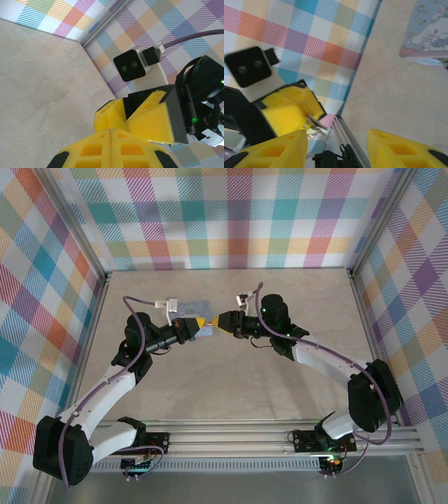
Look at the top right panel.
how far left right up down to get on the cartoon-print tin at (429, 31)
(in inches) Answer: 6.8 in to the right, then 1.9 in up
how much further forward from the fingertips to the cartoon-print tin at (429, 31)
(in inches) Answer: 8.0 in
